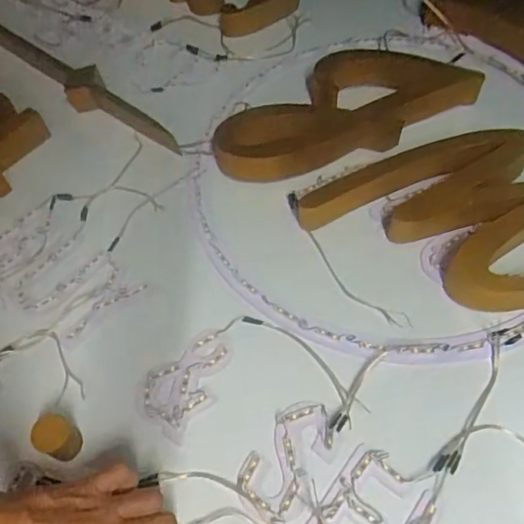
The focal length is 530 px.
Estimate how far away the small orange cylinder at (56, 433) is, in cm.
47.8
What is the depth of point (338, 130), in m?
0.67
